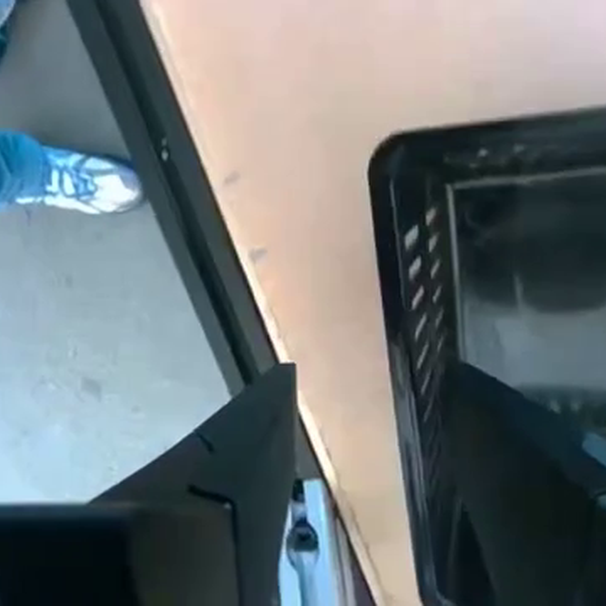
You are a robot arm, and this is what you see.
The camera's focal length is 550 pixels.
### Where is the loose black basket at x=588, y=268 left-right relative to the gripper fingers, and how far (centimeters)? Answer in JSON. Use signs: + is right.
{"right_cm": 5.8}

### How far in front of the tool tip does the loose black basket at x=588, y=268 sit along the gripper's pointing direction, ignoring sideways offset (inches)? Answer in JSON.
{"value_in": 1.8}

